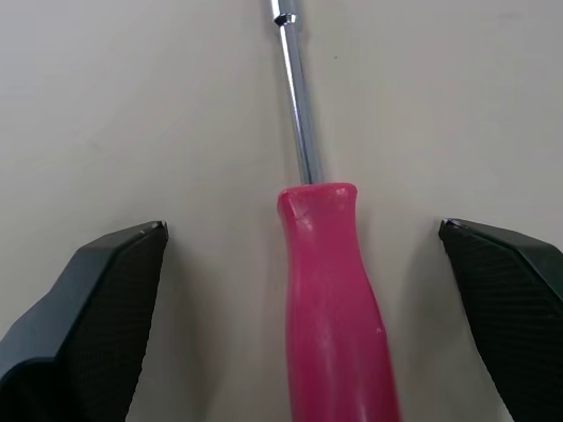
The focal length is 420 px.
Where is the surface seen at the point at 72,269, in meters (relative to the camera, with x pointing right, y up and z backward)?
(-0.035, -0.010, -0.068)

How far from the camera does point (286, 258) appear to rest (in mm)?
106

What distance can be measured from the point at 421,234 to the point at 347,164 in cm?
2.7

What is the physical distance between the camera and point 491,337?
83 millimetres

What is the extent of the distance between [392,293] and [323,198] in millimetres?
30

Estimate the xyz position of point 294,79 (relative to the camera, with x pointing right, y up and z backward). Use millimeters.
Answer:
(3, 36, -113)

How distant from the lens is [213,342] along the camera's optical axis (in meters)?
0.10

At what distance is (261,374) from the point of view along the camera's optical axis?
0.317 ft

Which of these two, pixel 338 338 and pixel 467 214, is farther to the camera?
pixel 467 214

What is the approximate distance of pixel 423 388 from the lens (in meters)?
0.10

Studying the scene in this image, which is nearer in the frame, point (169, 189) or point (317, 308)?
point (317, 308)

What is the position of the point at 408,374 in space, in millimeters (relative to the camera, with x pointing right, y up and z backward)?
(29, -38, -98)

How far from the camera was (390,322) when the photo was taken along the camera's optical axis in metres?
0.10

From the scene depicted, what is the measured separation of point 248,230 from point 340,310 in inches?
1.29

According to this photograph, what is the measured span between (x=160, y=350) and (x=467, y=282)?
0.234 ft

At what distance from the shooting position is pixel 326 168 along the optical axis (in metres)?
0.11

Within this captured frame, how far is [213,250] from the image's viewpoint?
106mm

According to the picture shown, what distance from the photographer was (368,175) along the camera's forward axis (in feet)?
0.37

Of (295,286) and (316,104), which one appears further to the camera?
(316,104)

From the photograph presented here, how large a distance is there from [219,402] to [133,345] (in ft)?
0.09

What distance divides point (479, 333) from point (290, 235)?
0.04 metres
